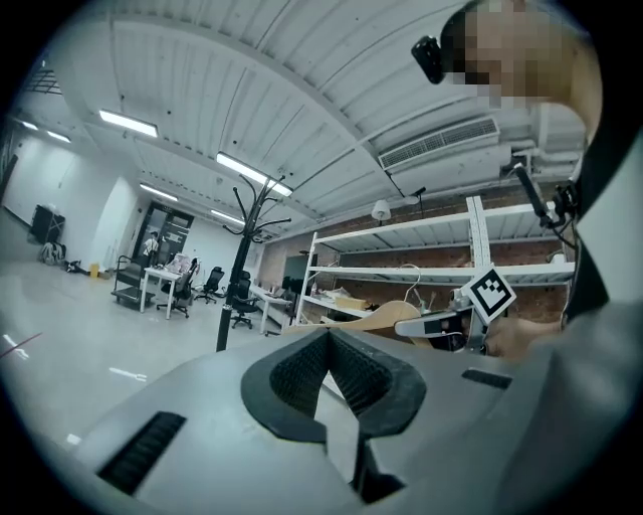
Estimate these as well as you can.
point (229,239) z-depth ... 5.0 m
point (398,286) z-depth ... 1.8 m
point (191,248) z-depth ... 4.2 m
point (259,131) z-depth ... 1.6 m
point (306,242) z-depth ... 3.8 m
